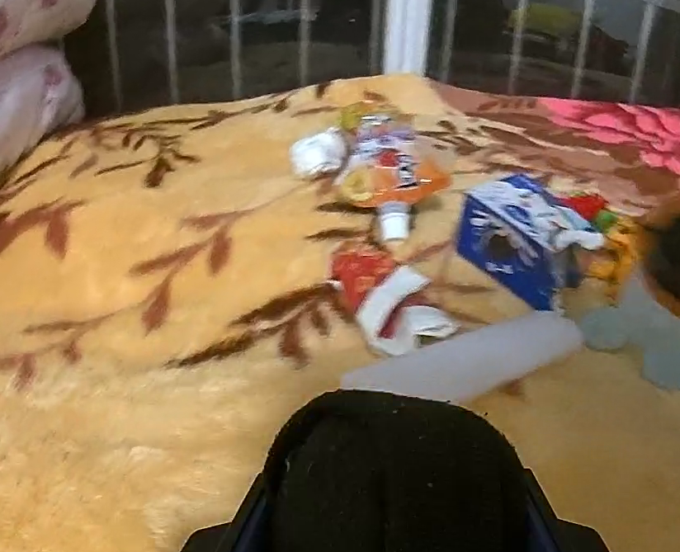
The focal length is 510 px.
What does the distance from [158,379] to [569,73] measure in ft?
2.568

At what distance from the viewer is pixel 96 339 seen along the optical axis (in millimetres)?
249

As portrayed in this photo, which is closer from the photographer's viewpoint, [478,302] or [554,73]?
[478,302]

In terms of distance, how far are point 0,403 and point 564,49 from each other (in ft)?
2.754

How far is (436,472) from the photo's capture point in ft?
0.303

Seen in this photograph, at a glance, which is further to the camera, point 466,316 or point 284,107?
point 284,107

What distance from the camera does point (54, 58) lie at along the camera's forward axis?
54.6cm

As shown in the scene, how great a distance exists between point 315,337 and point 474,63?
0.651m

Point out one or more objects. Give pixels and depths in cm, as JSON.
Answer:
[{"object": "white flat strip", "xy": [468, 362], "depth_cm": 19.7}, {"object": "yellow blanket", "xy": [63, 403], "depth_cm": 19.5}]

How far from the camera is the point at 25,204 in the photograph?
0.386 meters

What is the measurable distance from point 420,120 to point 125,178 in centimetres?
32.3

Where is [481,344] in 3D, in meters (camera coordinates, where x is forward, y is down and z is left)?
(0.205, 0.028, -0.059)

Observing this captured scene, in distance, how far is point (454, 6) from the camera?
27.23 inches

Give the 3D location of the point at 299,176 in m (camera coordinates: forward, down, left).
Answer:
(0.417, -0.083, 0.034)

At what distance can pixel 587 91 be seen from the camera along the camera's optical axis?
740mm

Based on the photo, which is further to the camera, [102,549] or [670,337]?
[670,337]

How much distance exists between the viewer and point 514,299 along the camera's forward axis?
289 mm

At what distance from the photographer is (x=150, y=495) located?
6.11 inches
